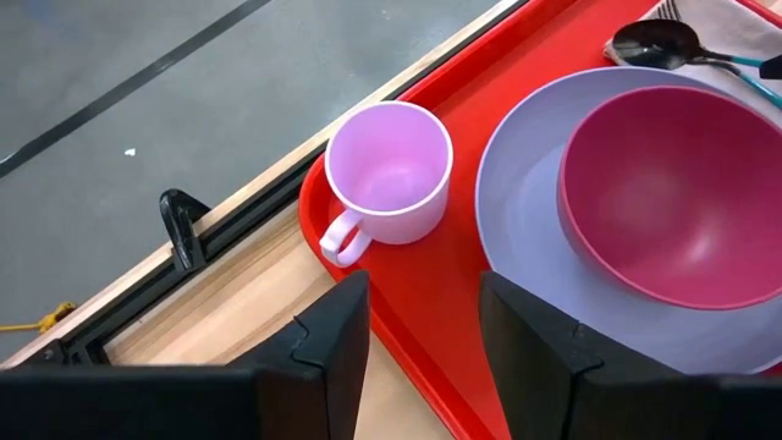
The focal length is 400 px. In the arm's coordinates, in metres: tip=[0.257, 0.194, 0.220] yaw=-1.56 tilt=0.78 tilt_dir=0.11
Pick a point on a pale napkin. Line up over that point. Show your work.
Pale napkin: at (734, 31)
Where the gripper would land: (435, 362)
Error right in the picture ≈ 0.285 m
Error up in the picture ≈ 0.278 m
Picture right, in the arm's axes = (cos(yaw), sin(yaw)) = (cos(-1.56), sin(-1.56)) = (0.011, -1.000)
Picture up, in the arm's axes = (-sin(yaw), cos(yaw)) = (1.000, 0.011)
Move = error right * picture right + error up * picture up = 0.285 * (0.011, -1.000) + 0.278 * (1.000, 0.011) = (0.281, -0.282) m
Goal = tip + move = (0.257, 0.194) + (0.281, -0.282) = (0.538, -0.088) m
Length of the move = sqrt(0.281^2 + (-0.282)^2) = 0.398 m
Lined up to begin with (within 0.02 m)? 0.398 >= 0.02, so no
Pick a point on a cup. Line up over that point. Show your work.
Cup: at (389, 150)
Where the gripper would land: (435, 362)
Error right in the picture ≈ -0.030 m
Error up in the picture ≈ 0.161 m
Picture right, in the arm's axes = (cos(yaw), sin(yaw)) = (cos(-1.56), sin(-1.56)) = (0.011, -1.000)
Picture up, in the arm's axes = (-sin(yaw), cos(yaw)) = (1.000, 0.011)
Move = error right * picture right + error up * picture up = -0.030 * (0.011, -1.000) + 0.161 * (1.000, 0.011) = (0.161, 0.032) m
Goal = tip + move = (0.257, 0.194) + (0.161, 0.032) = (0.418, 0.226) m
Length of the move = sqrt(0.161^2 + 0.032^2) = 0.164 m
Lined up to begin with (within 0.02 m)? 0.164 >= 0.02, so no
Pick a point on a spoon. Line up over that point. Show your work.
Spoon: at (655, 43)
Where the gripper would land: (435, 362)
Error right in the picture ≈ 0.216 m
Error up in the picture ≈ 0.272 m
Picture right, in the arm's axes = (cos(yaw), sin(yaw)) = (cos(-1.56), sin(-1.56)) = (0.011, -1.000)
Picture up, in the arm's axes = (-sin(yaw), cos(yaw)) = (1.000, 0.011)
Move = error right * picture right + error up * picture up = 0.216 * (0.011, -1.000) + 0.272 * (1.000, 0.011) = (0.274, -0.213) m
Goal = tip + move = (0.257, 0.194) + (0.274, -0.213) = (0.531, -0.019) m
Length of the move = sqrt(0.274^2 + (-0.213)^2) = 0.347 m
Lined up to begin with (within 0.02 m)? 0.347 >= 0.02, so no
